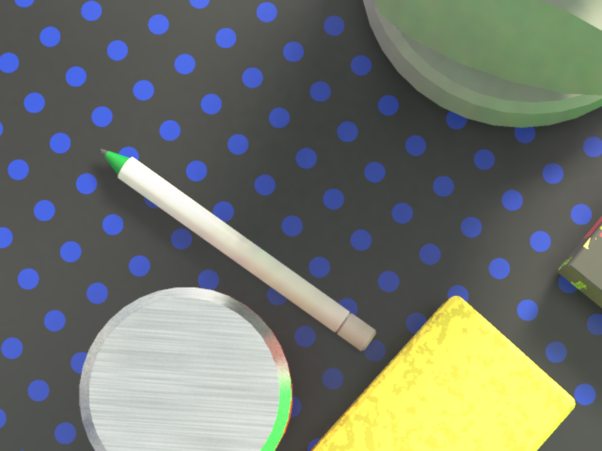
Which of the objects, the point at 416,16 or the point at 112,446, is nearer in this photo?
the point at 112,446

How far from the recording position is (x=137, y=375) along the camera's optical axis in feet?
1.55

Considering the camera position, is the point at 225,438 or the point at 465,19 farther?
the point at 465,19

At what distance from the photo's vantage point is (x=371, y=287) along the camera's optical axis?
587 millimetres

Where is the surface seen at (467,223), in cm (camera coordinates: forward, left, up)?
(59.1, -7.2, 0.1)

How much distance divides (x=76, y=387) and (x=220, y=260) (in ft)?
0.27

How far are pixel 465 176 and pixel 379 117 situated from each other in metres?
0.04

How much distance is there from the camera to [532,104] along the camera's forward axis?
1.846ft

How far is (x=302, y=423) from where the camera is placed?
57.9 centimetres

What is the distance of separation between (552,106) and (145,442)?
0.22 metres

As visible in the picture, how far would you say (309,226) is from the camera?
59.0 cm

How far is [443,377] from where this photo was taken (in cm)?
54.4

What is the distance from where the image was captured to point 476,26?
0.51 metres

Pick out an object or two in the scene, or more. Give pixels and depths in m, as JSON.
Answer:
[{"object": "can", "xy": [185, 377], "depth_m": 0.472}]

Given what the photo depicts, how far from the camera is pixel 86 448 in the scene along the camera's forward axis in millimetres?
578

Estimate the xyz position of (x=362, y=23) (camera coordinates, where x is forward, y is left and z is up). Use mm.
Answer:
(603, -27, 90)

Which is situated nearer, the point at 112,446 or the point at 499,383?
the point at 112,446

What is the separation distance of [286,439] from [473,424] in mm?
84
